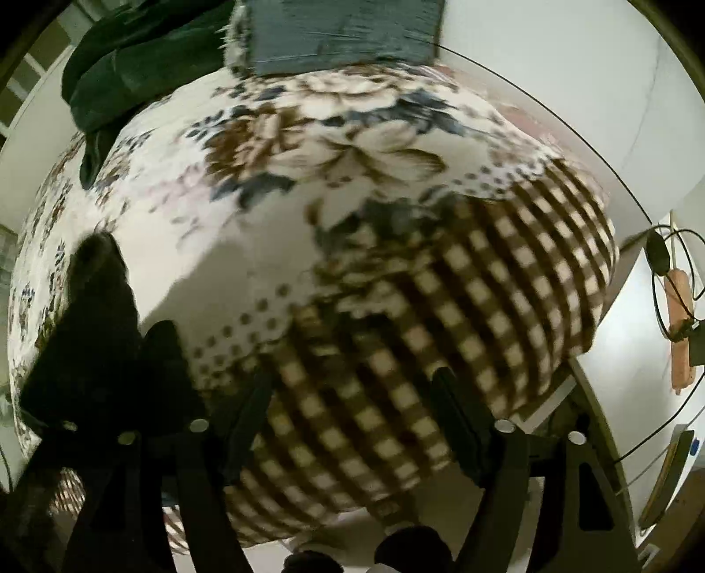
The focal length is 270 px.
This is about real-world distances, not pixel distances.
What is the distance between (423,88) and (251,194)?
353 mm

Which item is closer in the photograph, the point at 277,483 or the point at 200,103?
the point at 277,483

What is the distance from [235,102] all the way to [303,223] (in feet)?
1.241

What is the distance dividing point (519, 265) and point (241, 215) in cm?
33.1

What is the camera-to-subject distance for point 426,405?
0.749 feet

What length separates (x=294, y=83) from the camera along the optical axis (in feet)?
1.264

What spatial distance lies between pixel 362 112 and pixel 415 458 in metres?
0.453

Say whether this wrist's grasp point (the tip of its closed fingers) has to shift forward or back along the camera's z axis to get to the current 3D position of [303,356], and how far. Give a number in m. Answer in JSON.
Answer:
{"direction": "forward", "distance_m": 0.125}

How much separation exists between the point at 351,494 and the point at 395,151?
0.400m

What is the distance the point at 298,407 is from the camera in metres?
0.240

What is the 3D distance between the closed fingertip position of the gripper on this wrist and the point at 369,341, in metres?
0.121

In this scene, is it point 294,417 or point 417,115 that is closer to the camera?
point 294,417

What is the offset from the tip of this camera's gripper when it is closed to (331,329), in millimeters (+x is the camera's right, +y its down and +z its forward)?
(-19, -8, 128)

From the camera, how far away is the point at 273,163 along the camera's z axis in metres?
0.328

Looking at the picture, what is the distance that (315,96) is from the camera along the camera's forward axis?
1.202 feet

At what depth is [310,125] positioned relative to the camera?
13.48 inches

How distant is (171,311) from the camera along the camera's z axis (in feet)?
0.948

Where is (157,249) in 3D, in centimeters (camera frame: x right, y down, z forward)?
(-28.3, -7.5, 32.2)

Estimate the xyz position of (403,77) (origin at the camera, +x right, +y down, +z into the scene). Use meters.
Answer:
(0.098, -0.412, 0.370)

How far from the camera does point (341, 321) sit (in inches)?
10.16

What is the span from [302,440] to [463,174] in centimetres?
35.5

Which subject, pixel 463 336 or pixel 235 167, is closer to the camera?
pixel 463 336

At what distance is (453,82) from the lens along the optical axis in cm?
37.7

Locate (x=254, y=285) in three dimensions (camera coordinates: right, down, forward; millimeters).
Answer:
(-105, -16, 284)

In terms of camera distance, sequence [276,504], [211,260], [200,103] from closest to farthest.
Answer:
[276,504] → [211,260] → [200,103]

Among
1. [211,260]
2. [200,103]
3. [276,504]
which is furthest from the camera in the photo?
[200,103]

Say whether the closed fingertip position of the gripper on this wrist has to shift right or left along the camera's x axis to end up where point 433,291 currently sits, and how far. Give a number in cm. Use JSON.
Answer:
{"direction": "right", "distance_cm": 7.9}
